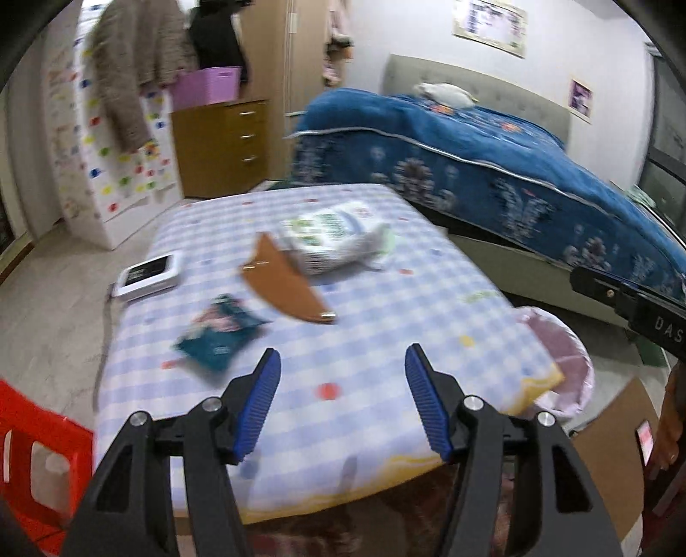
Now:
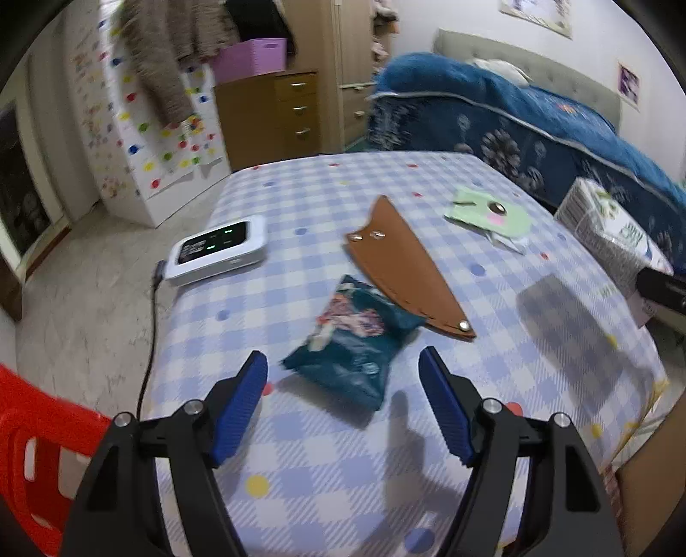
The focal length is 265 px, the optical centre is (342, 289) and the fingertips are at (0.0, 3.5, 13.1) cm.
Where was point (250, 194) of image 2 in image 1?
[178, 231]
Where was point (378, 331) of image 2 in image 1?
[235, 328]
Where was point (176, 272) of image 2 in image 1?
[122, 291]
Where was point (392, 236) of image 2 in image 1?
[274, 262]
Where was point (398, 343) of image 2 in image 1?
[246, 336]
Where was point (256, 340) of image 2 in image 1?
[168, 336]
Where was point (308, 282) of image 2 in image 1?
[206, 298]
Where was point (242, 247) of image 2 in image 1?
[164, 275]
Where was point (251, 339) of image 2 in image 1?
[165, 336]
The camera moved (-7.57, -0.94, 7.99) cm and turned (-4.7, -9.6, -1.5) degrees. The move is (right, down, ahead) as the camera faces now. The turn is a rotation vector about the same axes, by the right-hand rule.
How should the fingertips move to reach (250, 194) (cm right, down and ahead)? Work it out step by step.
Same point in image 1: (178, 231)
Lens distortion: too large to triangulate
Estimated depth ~ 30.1 cm
Right of the camera ~ -11.4 cm
Down from the camera ~ -11.8 cm
From the fingertips = (right, down, depth) - fingertips = (-11.4, -11.8, 30.1) - (0.0, 3.5, 13.1) = (-11.4, -15.3, 17.0) cm
Between the fingers? no
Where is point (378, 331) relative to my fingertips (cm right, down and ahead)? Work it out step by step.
Same point in image 1: (235, 328)
Lens distortion: too large to triangulate
Estimated depth ~ 14.1 cm
Right of the camera = (x - centre x) * depth / focal length = (378 - 342) * 14.1 / 265 = 1.9 cm
Down from the camera = (y - centre y) * depth / focal length = (331 - 289) * 14.1 / 265 = 2.2 cm
From the fingertips = (right, down, depth) - fingertips = (1.9, 2.2, 14.1) - (0.0, 3.5, 13.1) = (1.9, -1.3, 1.0) cm
Between the fingers? maybe
